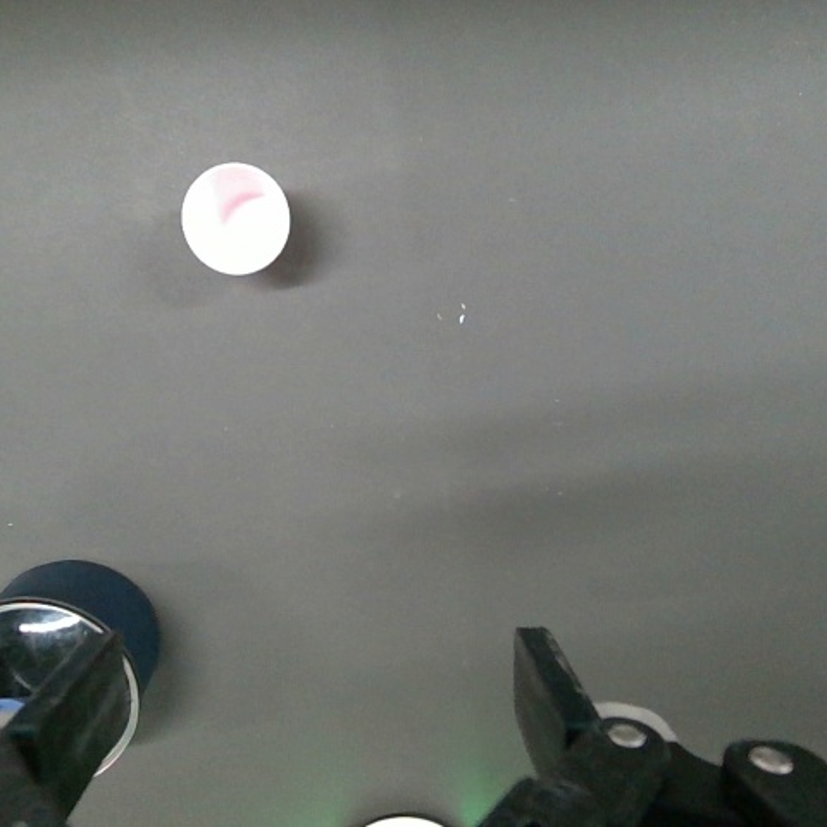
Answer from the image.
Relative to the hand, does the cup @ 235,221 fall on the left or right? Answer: left
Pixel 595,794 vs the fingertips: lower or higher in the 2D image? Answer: lower
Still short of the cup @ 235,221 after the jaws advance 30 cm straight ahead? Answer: yes
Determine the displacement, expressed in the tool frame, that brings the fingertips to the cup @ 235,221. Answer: 9.0 cm to the left, then 18.5 cm up, then 36.7 cm forward
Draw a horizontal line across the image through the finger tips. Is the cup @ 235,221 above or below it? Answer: above
